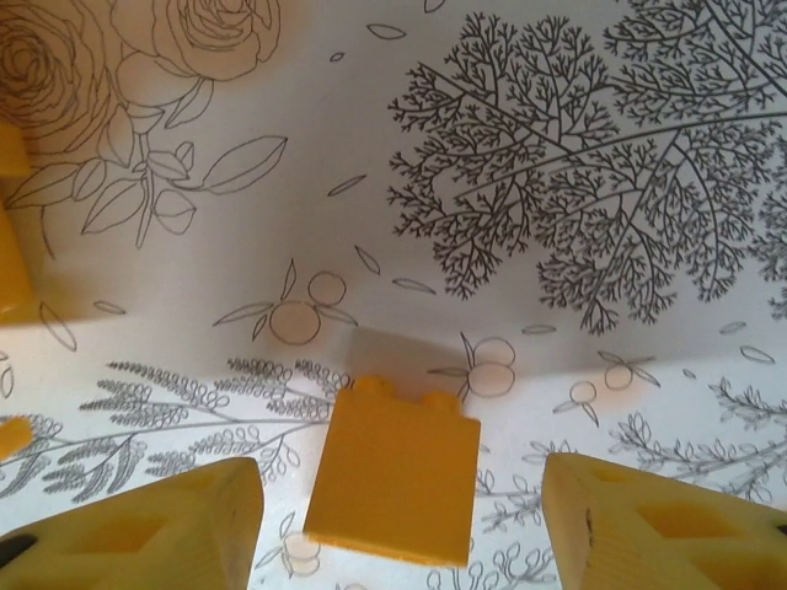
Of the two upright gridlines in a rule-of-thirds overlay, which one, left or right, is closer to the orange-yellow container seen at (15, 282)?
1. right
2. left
2
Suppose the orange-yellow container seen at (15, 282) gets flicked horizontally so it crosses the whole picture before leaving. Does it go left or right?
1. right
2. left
1
